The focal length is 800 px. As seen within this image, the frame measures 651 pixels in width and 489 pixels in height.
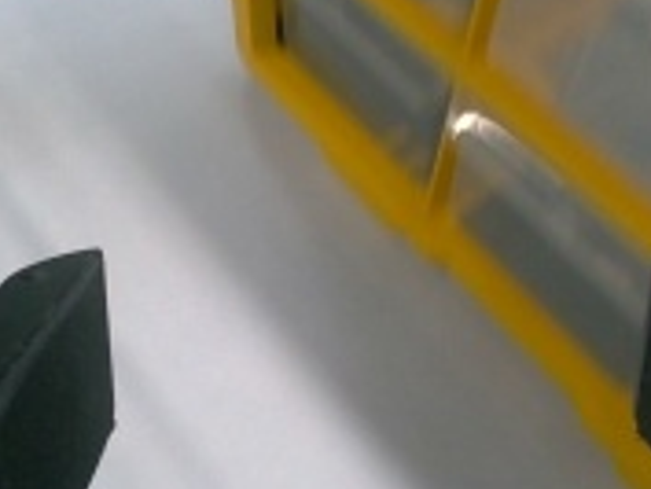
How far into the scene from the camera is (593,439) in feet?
1.067

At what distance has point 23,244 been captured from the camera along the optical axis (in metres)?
0.367

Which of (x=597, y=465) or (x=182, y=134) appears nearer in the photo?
(x=597, y=465)

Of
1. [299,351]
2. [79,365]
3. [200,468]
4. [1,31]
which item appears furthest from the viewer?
[1,31]

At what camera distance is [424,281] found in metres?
0.362

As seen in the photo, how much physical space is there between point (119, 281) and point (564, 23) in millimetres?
222

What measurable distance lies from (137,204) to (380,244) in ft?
0.383

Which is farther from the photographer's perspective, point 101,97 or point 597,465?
point 101,97

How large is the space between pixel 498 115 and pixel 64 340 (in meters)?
0.210

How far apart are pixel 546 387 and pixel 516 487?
0.045 m

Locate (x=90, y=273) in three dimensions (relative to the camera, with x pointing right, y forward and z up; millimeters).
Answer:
(-27, 91, -3)

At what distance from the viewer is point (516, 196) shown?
27.7cm

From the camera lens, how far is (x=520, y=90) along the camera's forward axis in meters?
0.260

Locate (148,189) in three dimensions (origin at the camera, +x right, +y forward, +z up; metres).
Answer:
(-0.085, 0.384, 0.026)

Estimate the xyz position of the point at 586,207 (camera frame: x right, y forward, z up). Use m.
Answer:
(0.082, 0.256, 0.011)

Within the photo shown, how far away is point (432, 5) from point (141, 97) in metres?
0.190

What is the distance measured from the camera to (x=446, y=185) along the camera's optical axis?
0.334 metres

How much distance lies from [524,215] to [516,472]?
0.338 ft

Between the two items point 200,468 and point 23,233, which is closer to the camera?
point 200,468

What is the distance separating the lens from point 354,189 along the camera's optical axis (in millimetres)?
382

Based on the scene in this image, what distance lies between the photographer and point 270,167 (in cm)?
39.2

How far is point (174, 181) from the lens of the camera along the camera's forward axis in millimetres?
387

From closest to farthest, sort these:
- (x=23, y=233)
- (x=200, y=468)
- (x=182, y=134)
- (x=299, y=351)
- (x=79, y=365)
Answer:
1. (x=79, y=365)
2. (x=200, y=468)
3. (x=299, y=351)
4. (x=23, y=233)
5. (x=182, y=134)
